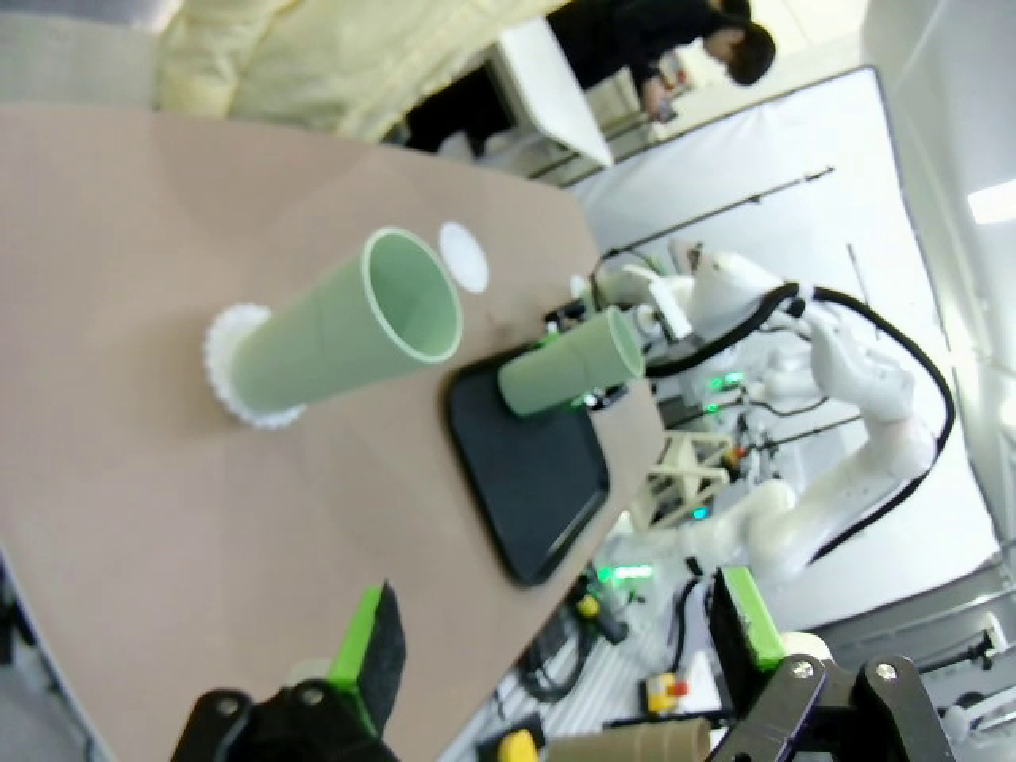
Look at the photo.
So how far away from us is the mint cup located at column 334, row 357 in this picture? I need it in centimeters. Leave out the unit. 33.9
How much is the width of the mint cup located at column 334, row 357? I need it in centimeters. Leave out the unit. 7.2
